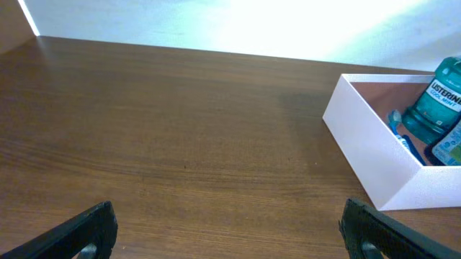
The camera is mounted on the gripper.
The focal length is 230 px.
Input: Relative to where the hand is now, is the mouthwash bottle @ x=439, y=104 left or right?
Output: right
Input: Estimate depth: the mouthwash bottle @ x=439, y=104. Measure in centimetres. Digits only.
Output: 36.9
